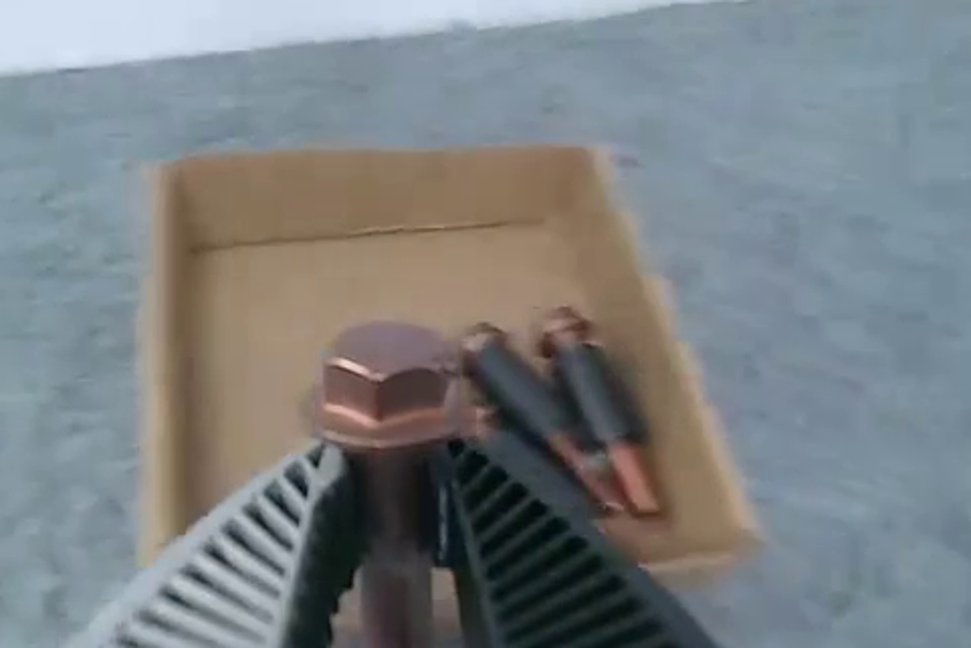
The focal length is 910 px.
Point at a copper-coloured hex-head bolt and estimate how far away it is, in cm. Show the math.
Position in the image: (568, 342)
Edge pixels: (550, 311), (658, 496)
Span in the image = sqrt((658 - 550)**2 + (496 - 311)**2) = 214 px
Actual span ~ 6.7 cm
Distance from the camera = focal length * actual span / span in the image = 910 * 6.7 / 214 = 28.5 cm
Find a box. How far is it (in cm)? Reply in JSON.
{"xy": [277, 249], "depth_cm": 31.5}
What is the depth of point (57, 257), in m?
0.31
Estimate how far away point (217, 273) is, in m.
0.30
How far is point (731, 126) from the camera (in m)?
0.39
